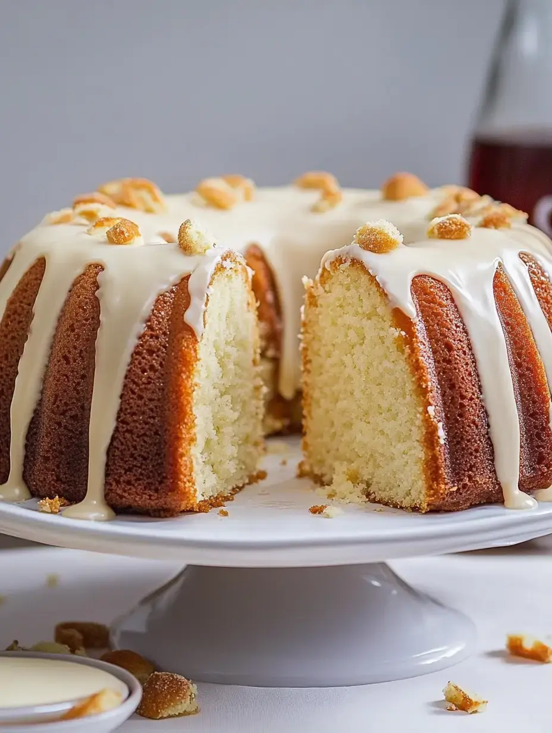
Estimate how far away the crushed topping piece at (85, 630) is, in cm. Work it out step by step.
Opposite edges: (54, 635), (109, 635)
True span ≈ 2.2 cm
Span in the image = 109 − 54 = 55 px
Focal length ≈ 1340 px
Depth = focal length × true span / span in the image = 1340 × 2.2 / 55 = 53.6 cm
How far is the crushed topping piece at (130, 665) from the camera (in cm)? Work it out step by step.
Opposite edges: (108, 650), (149, 676)
True span ≈ 1.8 cm
Span in the image = √((149 − 108)² + (676 − 650)²) = 49 px
Depth = focal length × true span / span in the image = 1340 × 1.8 / 49 = 49.2 cm
